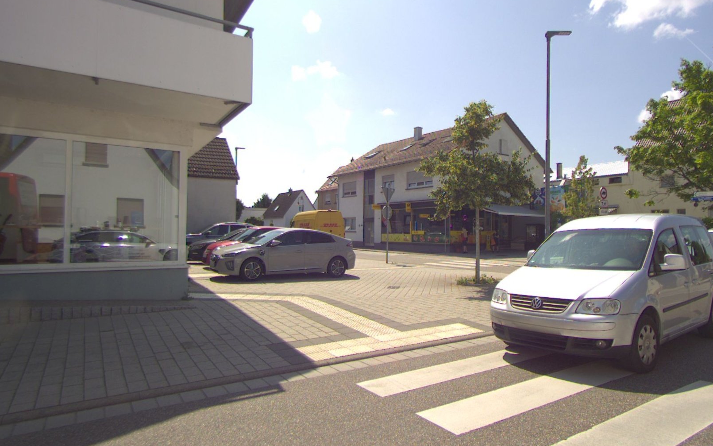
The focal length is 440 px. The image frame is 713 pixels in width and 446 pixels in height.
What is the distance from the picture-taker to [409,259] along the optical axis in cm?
2107

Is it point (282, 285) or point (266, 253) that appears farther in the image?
point (266, 253)

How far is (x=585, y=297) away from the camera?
475 cm

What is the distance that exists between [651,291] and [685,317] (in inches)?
52.0

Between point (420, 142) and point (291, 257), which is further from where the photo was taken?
point (420, 142)

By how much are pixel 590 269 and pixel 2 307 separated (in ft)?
27.2

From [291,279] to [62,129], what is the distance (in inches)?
246

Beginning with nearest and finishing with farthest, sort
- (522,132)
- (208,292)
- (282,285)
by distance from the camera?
(208,292) → (282,285) → (522,132)

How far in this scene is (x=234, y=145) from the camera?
2819 centimetres

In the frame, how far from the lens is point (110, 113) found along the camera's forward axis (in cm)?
836

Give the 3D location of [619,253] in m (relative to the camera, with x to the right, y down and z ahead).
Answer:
(4.45, 0.49, 7.21)

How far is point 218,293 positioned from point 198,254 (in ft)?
25.9

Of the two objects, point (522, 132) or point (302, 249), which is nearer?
point (302, 249)

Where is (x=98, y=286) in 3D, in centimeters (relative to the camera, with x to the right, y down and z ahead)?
(-478, 114, 826)

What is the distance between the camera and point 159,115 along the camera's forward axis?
877 cm

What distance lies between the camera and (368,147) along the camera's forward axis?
4633 centimetres

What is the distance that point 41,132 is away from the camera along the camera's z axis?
7873 mm

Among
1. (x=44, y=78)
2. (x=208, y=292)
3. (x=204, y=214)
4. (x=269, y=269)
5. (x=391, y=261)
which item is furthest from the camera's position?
(x=204, y=214)

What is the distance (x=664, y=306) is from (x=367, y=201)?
34528 mm

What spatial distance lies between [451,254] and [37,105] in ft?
70.2

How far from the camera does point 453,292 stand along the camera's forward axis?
9973 millimetres

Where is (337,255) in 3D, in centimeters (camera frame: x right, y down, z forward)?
(-59, 98, 1371)

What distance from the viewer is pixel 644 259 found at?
5163 millimetres
